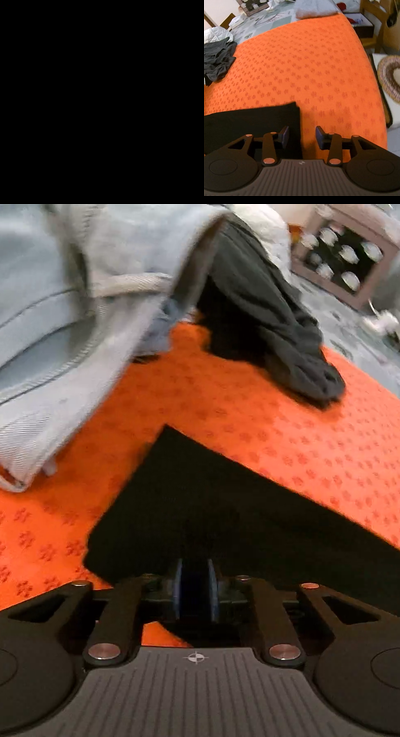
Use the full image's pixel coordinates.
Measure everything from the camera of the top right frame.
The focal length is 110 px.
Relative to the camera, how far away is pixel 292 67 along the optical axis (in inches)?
10.56

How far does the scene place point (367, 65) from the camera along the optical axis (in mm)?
211

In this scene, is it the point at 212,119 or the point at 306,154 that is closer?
the point at 306,154

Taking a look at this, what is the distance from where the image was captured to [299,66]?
0.263 meters

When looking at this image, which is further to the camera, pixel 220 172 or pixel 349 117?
pixel 349 117

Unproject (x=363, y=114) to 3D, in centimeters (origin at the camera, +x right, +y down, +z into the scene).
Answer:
(10.8, 2.8, 17.7)

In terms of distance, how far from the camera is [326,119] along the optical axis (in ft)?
0.636

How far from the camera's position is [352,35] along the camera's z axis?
10.13 inches

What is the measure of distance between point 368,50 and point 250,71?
0.878 meters

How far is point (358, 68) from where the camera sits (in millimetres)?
214

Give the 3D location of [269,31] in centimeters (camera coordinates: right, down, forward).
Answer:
(-13.5, -28.3, 39.9)

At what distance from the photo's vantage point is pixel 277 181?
1.57 inches

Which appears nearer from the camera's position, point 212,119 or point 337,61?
point 337,61

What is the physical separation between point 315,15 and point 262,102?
0.352m

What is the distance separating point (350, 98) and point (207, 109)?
0.496 metres

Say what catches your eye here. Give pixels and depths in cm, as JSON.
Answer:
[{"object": "crumpled dark grey garment", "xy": [213, 63], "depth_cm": 38.1}, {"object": "orange patterned table cover", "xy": [305, 60], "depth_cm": 26.4}]

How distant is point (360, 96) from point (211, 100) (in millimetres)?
499

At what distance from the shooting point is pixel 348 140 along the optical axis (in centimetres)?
8.6
